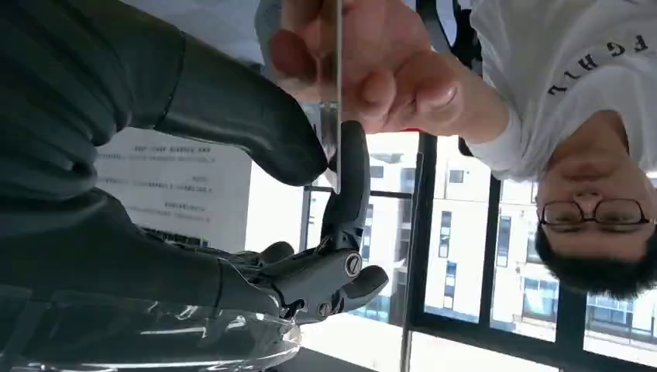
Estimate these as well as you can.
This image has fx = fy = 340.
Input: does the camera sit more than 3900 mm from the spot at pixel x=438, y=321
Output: no
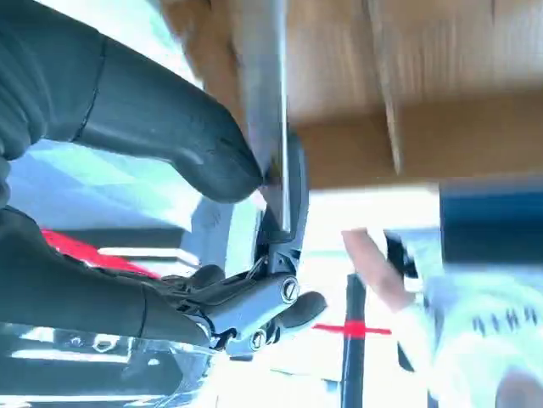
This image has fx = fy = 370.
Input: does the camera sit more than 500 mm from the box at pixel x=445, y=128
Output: no
